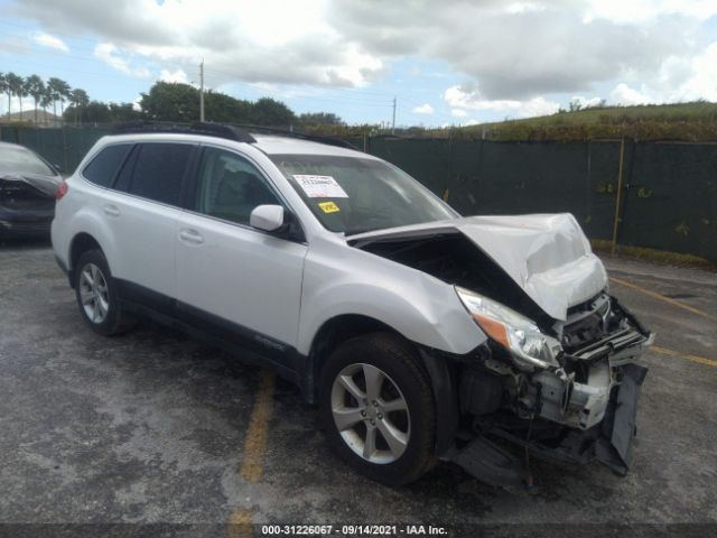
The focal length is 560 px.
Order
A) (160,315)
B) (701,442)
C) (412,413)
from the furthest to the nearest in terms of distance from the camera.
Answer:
(160,315)
(701,442)
(412,413)

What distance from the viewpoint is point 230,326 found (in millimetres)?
3531

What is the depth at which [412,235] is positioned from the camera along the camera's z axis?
115 inches

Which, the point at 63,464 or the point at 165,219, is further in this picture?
the point at 165,219

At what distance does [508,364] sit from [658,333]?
12.8ft

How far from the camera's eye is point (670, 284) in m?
8.09

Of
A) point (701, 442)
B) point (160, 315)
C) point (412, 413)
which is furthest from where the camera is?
point (160, 315)

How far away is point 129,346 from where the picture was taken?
4.63 m

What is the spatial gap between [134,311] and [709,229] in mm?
8914

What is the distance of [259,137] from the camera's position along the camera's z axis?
4.01 meters

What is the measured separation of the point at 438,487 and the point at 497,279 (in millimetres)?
1109

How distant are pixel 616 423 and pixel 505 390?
2.33 feet

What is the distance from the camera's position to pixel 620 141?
984 centimetres

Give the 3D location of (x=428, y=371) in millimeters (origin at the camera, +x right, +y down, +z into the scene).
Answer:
(324, 474, 2600)

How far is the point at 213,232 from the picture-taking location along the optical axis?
3609 millimetres

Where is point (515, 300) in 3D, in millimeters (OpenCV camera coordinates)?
(788, 160, 2812)

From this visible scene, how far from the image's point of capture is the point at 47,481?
279cm

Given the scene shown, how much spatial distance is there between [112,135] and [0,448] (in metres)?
2.95

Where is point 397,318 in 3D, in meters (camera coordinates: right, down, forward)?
(0.18, 0.24, 2.66)

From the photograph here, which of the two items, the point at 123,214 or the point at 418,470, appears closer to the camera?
the point at 418,470

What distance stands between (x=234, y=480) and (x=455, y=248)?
1.68 m

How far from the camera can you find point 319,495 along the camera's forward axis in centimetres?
276

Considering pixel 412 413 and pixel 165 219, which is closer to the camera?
pixel 412 413
